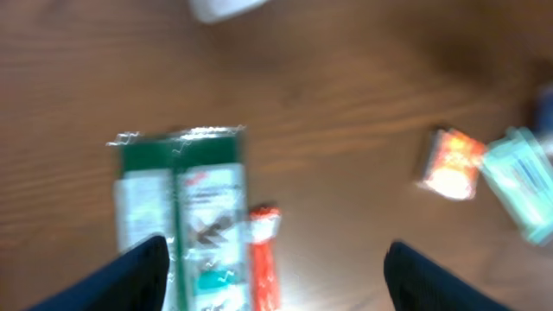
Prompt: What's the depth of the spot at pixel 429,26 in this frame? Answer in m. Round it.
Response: 0.38 m

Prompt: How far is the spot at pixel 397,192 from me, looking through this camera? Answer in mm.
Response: 357 mm

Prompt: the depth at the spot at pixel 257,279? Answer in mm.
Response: 318 mm

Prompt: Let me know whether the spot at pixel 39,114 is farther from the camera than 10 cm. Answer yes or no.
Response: yes

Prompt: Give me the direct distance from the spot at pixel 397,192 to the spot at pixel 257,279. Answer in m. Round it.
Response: 0.20 m

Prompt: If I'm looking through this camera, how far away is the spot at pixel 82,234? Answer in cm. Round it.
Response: 31 cm

